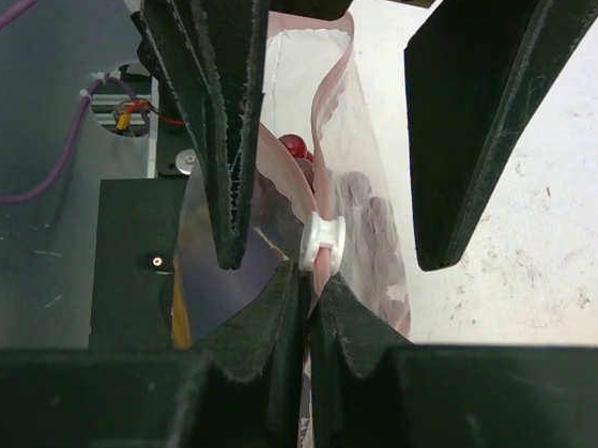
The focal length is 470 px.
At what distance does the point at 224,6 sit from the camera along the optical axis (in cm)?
8.4

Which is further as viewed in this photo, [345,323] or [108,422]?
[345,323]

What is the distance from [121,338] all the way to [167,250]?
0.283 feet

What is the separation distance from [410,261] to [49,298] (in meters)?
0.34

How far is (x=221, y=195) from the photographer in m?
0.10

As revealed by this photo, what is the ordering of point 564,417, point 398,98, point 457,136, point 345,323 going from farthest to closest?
point 398,98, point 457,136, point 345,323, point 564,417

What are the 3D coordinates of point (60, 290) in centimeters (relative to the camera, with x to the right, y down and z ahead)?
(-21.3, 5.9, 42.4)

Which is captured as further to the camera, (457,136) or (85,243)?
(85,243)

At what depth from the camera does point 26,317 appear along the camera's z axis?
41.4 cm

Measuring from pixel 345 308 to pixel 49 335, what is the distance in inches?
15.36

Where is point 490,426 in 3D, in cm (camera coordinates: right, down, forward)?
(1.2, 1.3, 3.0)

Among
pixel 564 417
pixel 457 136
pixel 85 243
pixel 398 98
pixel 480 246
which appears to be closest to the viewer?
pixel 564 417

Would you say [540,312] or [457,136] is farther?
[540,312]

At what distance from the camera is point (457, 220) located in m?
0.12

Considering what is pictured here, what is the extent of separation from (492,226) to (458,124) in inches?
16.09

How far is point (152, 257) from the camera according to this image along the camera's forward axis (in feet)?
1.44

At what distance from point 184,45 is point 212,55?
0.04 meters

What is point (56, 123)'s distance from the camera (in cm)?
48.2

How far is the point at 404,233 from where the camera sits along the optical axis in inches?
18.90

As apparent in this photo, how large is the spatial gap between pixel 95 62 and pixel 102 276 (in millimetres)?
243

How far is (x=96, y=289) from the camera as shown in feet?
1.40

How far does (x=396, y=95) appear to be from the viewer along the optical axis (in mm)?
541

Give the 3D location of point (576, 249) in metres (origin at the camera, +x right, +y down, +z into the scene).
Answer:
(0.303, 0.028, 0.493)
